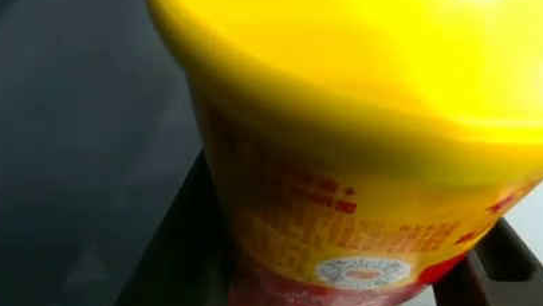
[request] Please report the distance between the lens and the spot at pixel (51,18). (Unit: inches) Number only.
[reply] 13
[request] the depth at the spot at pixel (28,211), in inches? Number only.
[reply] 10
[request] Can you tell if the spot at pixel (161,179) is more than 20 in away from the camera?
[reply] no
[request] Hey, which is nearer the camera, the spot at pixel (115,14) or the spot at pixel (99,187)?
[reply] spot at pixel (99,187)
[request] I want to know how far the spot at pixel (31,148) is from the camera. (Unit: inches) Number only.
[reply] 11
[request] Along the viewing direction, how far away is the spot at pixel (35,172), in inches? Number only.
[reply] 10
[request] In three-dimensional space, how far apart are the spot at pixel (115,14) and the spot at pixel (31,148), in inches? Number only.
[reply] 5
